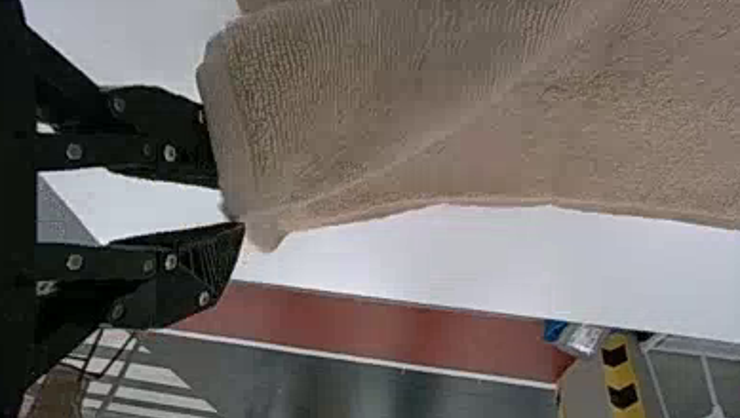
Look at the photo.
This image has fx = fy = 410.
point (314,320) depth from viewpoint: 8.4 feet.
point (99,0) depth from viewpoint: 0.8 feet.
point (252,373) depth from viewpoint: 12.1 feet.
